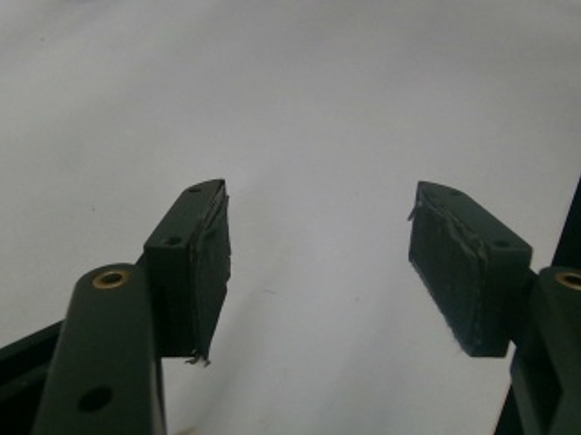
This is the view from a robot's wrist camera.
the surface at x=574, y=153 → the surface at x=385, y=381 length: 19.3 centimeters
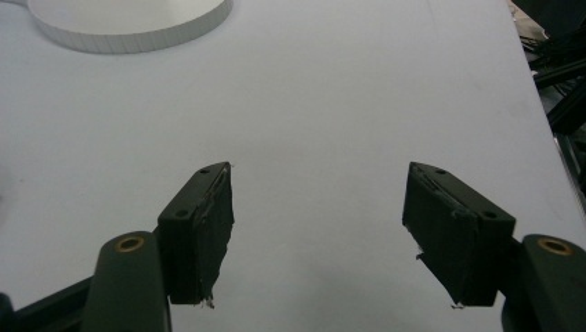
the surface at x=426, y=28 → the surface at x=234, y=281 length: 27.9 centimeters
